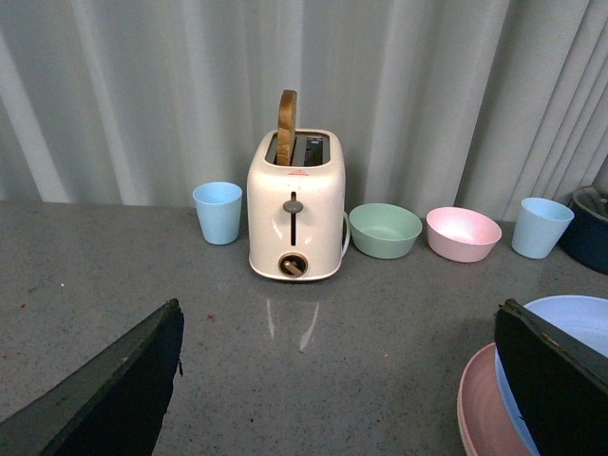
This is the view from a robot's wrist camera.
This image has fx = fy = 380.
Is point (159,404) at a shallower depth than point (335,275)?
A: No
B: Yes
B
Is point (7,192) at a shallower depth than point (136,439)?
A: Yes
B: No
B
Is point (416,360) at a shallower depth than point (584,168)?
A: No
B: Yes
B
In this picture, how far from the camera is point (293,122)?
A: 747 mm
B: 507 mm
B
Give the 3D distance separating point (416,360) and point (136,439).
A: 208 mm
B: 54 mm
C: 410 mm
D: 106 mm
C
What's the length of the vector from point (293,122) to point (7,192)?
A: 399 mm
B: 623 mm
B
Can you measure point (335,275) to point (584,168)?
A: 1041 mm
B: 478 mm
B
